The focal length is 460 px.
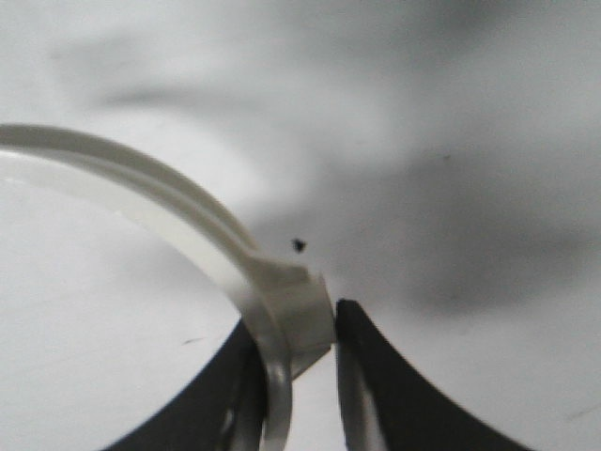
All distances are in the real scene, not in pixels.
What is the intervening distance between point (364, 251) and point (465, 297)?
0.044 meters

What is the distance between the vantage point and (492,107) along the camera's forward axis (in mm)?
156

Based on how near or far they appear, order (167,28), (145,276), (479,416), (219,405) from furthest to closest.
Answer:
(479,416) > (145,276) > (167,28) > (219,405)

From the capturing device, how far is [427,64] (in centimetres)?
15.0

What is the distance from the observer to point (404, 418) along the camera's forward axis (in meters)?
0.067

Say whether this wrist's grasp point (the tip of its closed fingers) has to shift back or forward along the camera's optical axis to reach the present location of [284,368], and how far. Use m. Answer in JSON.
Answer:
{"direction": "back", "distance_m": 0.019}

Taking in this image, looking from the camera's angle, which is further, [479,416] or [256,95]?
[479,416]

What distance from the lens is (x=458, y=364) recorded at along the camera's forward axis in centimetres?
18.7

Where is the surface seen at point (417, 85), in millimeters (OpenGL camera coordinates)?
(39, 42, -152)

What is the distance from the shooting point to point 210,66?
14.9cm

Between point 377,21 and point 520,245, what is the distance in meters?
0.096

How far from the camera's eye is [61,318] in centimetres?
17.5

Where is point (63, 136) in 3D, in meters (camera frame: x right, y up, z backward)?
(-0.043, 0.014, -0.086)

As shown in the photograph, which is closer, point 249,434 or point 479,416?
point 249,434

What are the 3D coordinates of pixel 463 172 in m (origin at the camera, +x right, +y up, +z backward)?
(0.058, 0.015, -0.162)

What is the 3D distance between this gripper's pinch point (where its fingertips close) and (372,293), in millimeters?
65

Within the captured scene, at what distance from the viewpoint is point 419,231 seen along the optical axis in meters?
0.168

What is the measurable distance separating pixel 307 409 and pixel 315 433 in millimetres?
13

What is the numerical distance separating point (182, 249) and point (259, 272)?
0.018m

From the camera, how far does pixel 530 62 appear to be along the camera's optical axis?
0.153 meters

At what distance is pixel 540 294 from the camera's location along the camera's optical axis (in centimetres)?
17.9

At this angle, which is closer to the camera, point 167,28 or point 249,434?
point 249,434

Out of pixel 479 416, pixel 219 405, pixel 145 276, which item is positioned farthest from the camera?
pixel 479 416

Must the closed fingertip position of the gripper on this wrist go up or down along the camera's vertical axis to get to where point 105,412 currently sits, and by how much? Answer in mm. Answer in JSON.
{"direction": "down", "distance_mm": 48}

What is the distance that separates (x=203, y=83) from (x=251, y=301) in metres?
0.086

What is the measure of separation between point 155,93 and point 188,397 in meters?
0.107

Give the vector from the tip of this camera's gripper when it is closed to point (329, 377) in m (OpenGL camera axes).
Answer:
(0.010, -0.033, -0.070)
